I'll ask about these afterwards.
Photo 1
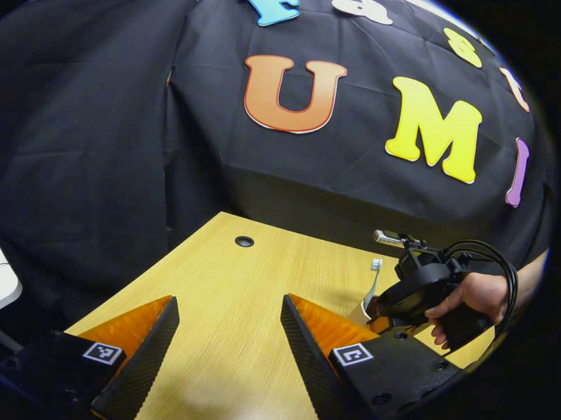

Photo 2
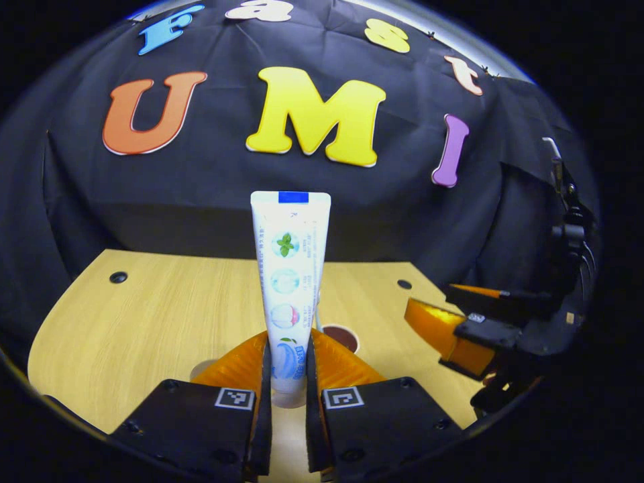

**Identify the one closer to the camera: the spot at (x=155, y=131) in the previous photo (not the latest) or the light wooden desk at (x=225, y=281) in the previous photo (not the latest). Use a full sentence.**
Measured from the camera, the closer of the spot at (x=155, y=131) in the previous photo (not the latest) and the light wooden desk at (x=225, y=281) in the previous photo (not the latest) is the light wooden desk at (x=225, y=281) in the previous photo (not the latest).

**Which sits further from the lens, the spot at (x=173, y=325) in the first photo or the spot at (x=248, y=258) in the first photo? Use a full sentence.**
Seen from the camera, of the spot at (x=248, y=258) in the first photo and the spot at (x=173, y=325) in the first photo the further one is the spot at (x=248, y=258) in the first photo.

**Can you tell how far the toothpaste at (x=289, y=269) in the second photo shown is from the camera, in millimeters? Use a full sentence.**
The toothpaste at (x=289, y=269) in the second photo shown lies at roughly 89 millimetres from the camera.

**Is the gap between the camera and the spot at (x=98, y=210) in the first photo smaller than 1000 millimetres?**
Yes

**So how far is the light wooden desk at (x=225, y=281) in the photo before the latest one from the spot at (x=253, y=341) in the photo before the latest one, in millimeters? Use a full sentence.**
The light wooden desk at (x=225, y=281) in the photo before the latest one and the spot at (x=253, y=341) in the photo before the latest one sit about 159 millimetres from each other.

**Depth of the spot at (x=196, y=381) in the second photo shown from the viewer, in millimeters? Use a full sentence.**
From where the picture was taken, the spot at (x=196, y=381) in the second photo shown is about 60 millimetres away.

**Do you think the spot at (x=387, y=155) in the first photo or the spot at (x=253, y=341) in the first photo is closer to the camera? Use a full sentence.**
Of the spot at (x=387, y=155) in the first photo and the spot at (x=253, y=341) in the first photo, the camera is closer to the spot at (x=253, y=341) in the first photo.

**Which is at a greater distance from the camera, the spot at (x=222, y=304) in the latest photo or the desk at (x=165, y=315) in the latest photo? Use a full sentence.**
As for the spot at (x=222, y=304) in the latest photo and the desk at (x=165, y=315) in the latest photo, the farther away is the spot at (x=222, y=304) in the latest photo.

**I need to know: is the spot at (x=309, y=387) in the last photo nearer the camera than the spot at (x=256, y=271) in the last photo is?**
Yes

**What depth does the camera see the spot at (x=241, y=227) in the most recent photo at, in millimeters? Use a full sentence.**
The distance from the camera to the spot at (x=241, y=227) in the most recent photo is 530 millimetres.

